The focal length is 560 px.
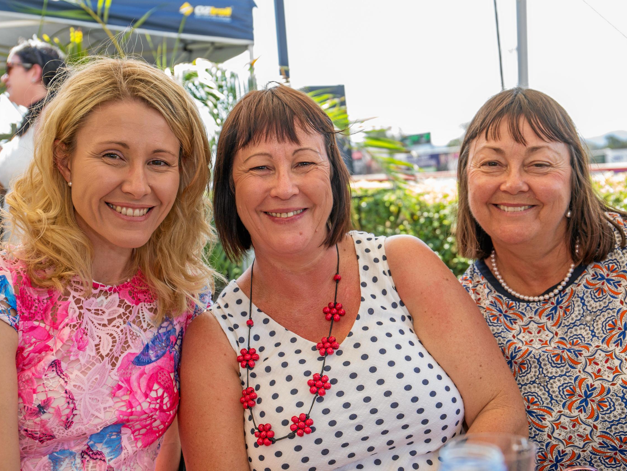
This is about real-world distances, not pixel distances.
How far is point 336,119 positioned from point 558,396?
240cm

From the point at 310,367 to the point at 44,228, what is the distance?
857 millimetres

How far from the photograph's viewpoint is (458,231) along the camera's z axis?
221 centimetres

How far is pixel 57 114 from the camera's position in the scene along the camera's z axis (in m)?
1.57

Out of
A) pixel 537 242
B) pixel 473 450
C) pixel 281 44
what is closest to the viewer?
pixel 473 450

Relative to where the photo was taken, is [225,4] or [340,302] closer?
[340,302]

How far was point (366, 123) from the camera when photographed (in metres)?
3.30

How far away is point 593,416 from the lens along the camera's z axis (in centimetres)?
167

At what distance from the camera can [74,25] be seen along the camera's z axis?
157 inches

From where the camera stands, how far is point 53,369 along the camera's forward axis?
1.51 m

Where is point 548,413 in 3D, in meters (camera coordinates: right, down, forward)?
(0.72, 0.55, 1.73)

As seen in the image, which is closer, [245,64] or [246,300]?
[246,300]

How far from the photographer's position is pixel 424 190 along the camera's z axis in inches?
205

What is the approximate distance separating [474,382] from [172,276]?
990mm

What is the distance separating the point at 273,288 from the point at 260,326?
15 cm

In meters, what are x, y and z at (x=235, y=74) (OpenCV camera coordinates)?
(-0.53, -1.10, 3.85)

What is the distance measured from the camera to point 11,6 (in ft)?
12.1

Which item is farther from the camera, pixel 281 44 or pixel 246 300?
pixel 281 44

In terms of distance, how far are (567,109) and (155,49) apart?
3488 mm

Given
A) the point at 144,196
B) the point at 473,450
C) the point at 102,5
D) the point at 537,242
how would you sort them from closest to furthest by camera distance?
the point at 473,450 < the point at 144,196 < the point at 537,242 < the point at 102,5

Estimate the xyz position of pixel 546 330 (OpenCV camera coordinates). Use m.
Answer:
(0.77, 0.31, 1.85)

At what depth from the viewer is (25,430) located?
4.82 ft

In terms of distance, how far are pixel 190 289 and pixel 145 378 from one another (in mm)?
315
